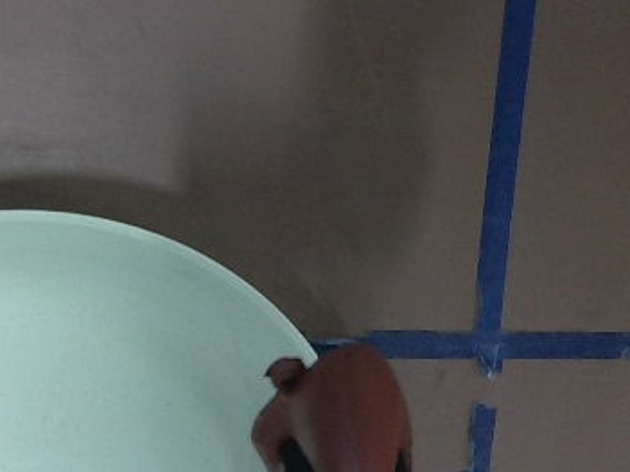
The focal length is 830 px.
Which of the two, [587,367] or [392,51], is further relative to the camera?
[587,367]

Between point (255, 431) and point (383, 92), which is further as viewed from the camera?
point (383, 92)

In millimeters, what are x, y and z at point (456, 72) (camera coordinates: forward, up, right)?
(261, 51, 44)

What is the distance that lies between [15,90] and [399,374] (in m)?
0.15

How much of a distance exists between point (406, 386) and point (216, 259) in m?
0.08

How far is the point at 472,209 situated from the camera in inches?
10.78

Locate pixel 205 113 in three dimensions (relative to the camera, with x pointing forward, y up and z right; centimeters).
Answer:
(25.2, 3.7, -3.3)

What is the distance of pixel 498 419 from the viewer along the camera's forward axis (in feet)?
0.97

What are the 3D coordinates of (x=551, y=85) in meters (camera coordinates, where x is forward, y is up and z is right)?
(0.268, 0.048, 0.075)

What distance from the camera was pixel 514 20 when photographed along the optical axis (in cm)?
26.0

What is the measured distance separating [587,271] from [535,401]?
1.92 inches

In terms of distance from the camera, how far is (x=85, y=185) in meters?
0.25

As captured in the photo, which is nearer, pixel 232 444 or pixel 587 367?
pixel 232 444

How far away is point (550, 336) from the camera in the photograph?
290mm

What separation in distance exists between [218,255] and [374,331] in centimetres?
5.8

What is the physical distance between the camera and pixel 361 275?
0.896 feet

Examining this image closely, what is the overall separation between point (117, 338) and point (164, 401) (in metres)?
0.03

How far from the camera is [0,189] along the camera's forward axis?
0.808 ft

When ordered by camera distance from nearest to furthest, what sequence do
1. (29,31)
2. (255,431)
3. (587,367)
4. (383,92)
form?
(255,431) → (29,31) → (383,92) → (587,367)

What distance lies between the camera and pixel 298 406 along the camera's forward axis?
0.513ft

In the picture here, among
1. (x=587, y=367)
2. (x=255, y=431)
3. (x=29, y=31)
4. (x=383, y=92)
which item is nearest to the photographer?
(x=255, y=431)

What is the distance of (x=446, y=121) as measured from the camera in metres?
0.27

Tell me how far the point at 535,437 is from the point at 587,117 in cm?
11.3
